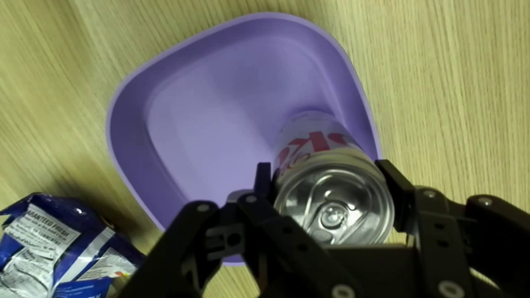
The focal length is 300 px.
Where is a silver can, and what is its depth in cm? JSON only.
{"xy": [333, 197], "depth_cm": 13.7}
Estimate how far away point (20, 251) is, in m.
0.244
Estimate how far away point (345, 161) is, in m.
0.137
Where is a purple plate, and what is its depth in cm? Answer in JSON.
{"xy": [203, 104], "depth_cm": 23.4}
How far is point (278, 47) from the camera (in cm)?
21.8
